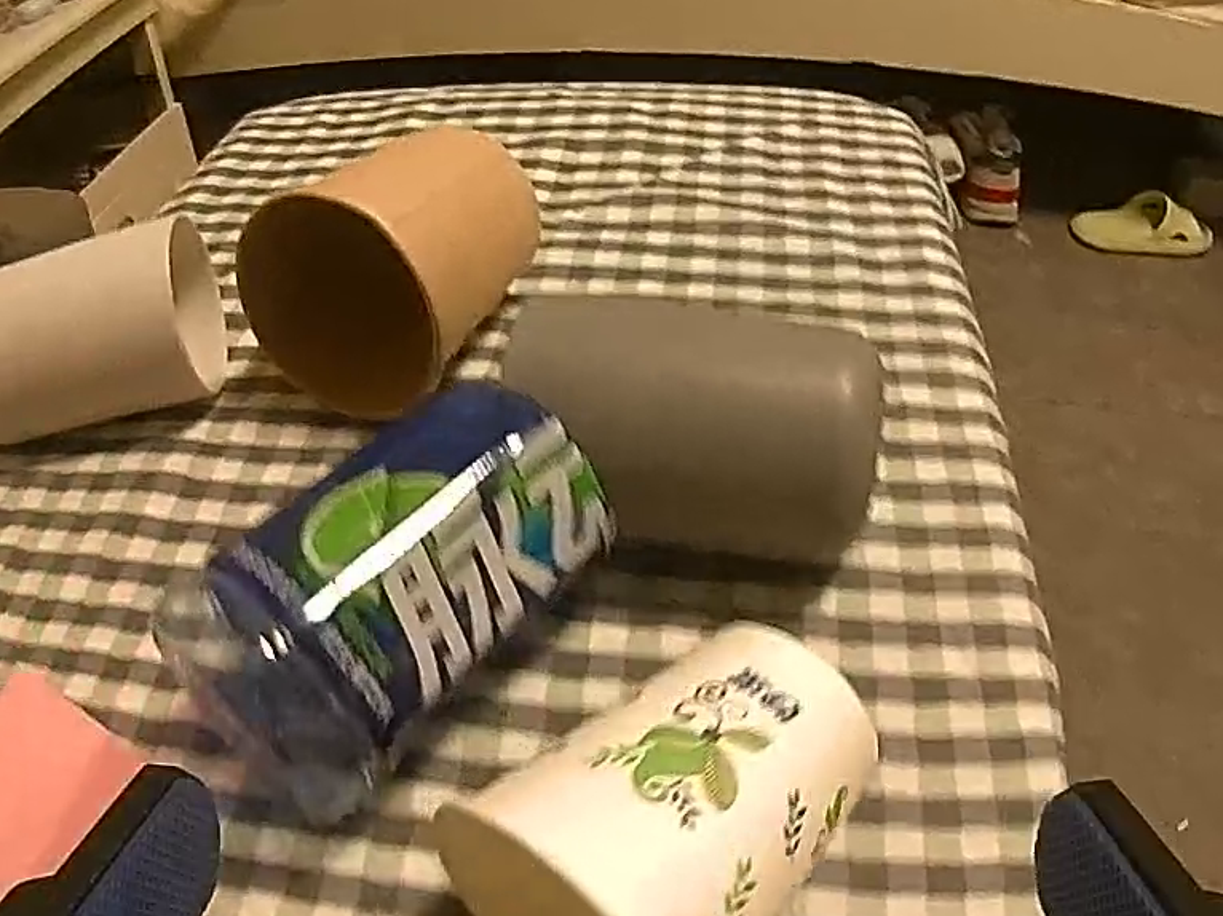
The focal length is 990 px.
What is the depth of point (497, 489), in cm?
23.5
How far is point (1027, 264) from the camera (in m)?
1.300
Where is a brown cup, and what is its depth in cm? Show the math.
Location: (326, 311)
Edges: (259, 342), (535, 208)
Size in the image = √((535 − 259)² + (342 − 208)²) = 307 px
True size ≈ 11.2 cm
Depth = focal length × true size / size in the image = 990 × 11.2 / 307 = 36.1 cm
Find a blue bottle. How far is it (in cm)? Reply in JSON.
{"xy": [344, 615], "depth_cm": 21.0}
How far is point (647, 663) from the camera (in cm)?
27.1
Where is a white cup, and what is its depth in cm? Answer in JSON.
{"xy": [628, 867], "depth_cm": 16.1}
